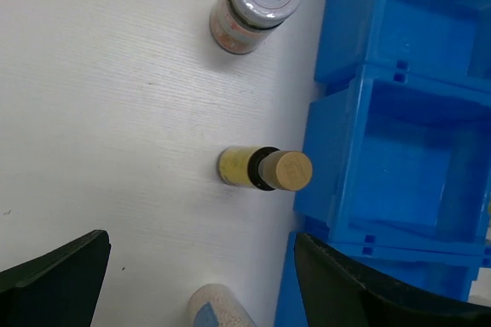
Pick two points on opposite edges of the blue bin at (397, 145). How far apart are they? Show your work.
Real size: about 15.2 cm
Edges: (391, 246), (405, 74)
Size in the image = sqrt((405 - 391)^2 + (246 - 74)^2) = 173 px
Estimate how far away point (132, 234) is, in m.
0.363
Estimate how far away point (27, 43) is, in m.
0.319
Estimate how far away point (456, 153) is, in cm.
42.1
